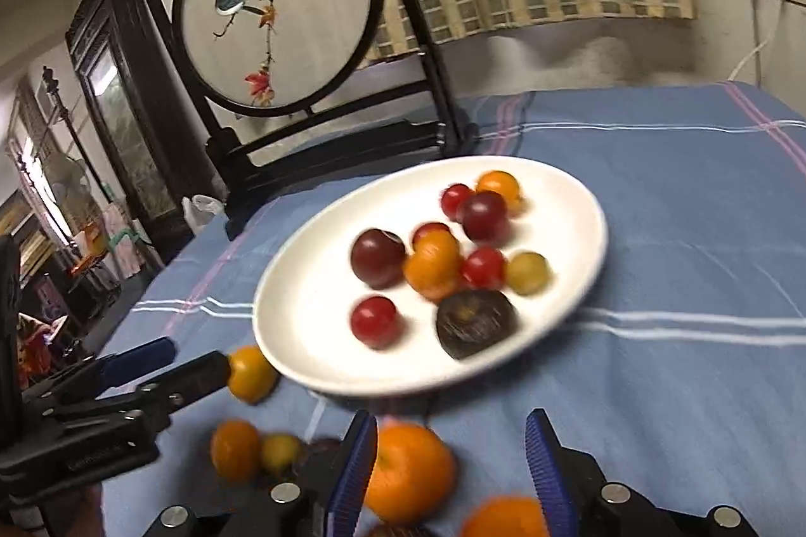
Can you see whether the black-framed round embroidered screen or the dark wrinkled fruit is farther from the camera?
The black-framed round embroidered screen.
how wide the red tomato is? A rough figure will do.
29 mm.
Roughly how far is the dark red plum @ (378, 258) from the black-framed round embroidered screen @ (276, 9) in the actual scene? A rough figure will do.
355 mm.
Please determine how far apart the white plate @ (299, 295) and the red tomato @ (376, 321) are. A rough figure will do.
107 mm.
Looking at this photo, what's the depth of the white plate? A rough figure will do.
294 mm.
